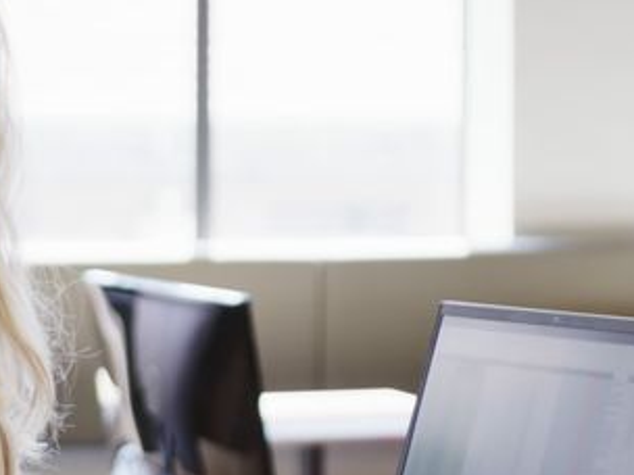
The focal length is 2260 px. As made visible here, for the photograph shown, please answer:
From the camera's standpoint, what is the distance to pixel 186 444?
2837 millimetres

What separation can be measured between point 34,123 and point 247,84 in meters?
0.67

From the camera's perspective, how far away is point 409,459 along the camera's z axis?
6.06ft

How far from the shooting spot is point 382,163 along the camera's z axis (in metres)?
7.04

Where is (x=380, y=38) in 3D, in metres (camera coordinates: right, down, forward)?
(0.20, -0.62, 6.99)

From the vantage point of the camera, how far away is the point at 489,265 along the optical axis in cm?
654

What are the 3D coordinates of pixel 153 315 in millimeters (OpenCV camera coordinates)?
(-209, 100, 2869)

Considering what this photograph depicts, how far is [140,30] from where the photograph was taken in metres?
6.69

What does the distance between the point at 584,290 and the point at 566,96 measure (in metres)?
0.59

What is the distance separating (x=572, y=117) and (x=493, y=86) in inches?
10.4

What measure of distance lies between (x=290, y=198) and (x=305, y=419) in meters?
1.92

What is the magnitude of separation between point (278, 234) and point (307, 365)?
64 centimetres

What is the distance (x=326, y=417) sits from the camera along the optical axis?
509 centimetres

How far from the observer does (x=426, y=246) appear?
675cm

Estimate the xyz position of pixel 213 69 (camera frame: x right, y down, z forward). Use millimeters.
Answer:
(-311, -505, 6780)

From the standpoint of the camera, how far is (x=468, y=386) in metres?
1.80

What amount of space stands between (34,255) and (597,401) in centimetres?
482

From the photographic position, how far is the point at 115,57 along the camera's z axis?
6.68 meters
